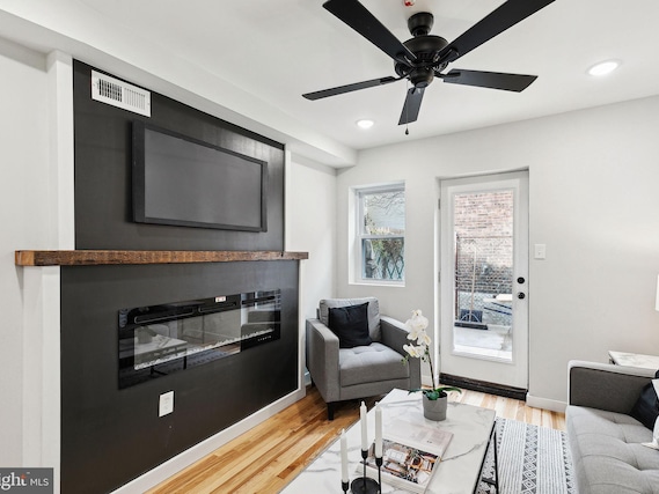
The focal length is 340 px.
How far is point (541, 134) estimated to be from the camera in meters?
2.80

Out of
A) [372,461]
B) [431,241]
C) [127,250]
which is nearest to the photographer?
[372,461]

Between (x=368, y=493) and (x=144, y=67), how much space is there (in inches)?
88.4

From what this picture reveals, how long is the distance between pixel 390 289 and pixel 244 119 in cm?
217

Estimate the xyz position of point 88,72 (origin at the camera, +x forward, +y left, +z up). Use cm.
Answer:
(179, 123, 90)

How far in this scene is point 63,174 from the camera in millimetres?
1662

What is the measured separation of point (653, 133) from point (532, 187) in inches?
33.3

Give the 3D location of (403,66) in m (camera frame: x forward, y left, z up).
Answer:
(1.64, -0.36, 0.88)

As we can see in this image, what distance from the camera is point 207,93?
2183mm

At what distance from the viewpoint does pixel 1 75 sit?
1.58 metres

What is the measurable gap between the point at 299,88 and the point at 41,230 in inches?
67.4

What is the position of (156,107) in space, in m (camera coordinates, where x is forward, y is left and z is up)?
(2.10, 1.04, 0.85)

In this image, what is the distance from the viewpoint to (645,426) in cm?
159

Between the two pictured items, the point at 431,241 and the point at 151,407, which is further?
the point at 431,241

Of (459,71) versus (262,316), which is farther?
(262,316)

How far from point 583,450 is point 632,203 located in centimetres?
197

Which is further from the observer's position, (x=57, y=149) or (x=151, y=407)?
(x=151, y=407)

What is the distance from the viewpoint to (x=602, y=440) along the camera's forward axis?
148 centimetres

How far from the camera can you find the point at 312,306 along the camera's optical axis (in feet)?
11.5

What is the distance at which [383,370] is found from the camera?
8.98 feet

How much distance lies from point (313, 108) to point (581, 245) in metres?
2.43

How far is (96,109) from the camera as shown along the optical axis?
181cm

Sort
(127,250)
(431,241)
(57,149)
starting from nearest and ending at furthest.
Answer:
(57,149) → (127,250) → (431,241)
